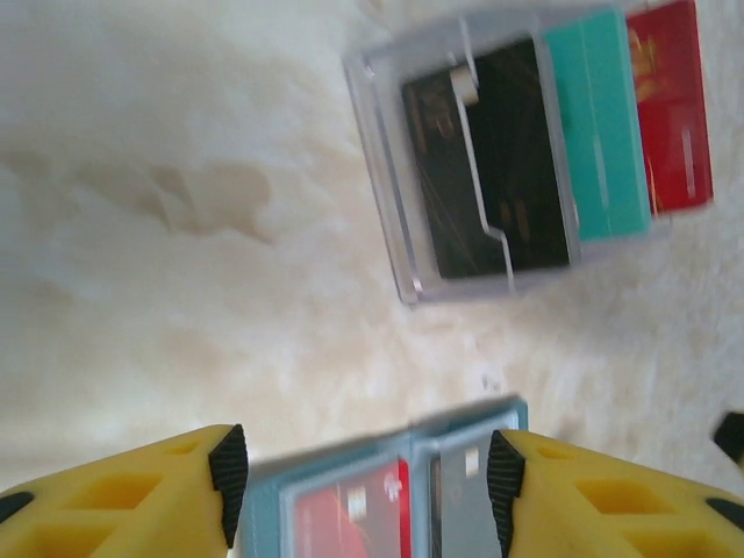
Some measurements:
Query: If the red card @ <357, 517> stays put and the dark card @ <507, 119> is nudged sideways toward it, is the dark card @ <507, 119> nudged right or left?
Result: left
Query: Split the photo with one vertical cut so the dark card @ <507, 119> and the red card @ <357, 517> land in different parts: is the red card @ <357, 517> in the right or left part?
Result: left
